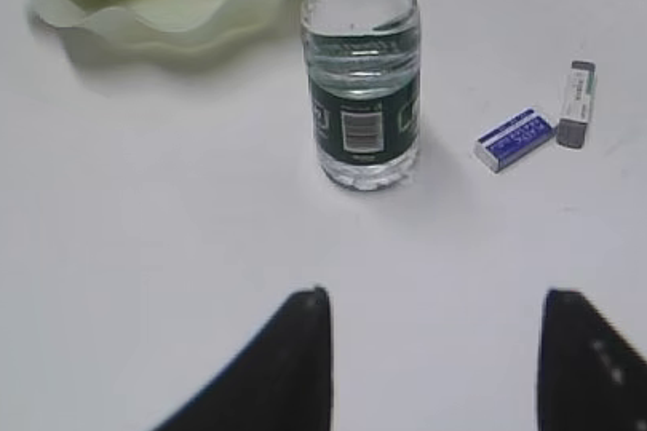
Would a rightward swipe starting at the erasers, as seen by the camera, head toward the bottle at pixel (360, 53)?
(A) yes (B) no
(B)
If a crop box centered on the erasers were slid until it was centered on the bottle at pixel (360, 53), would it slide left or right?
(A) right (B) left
(B)
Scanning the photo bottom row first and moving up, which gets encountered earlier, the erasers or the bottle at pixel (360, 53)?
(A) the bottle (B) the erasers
(B)
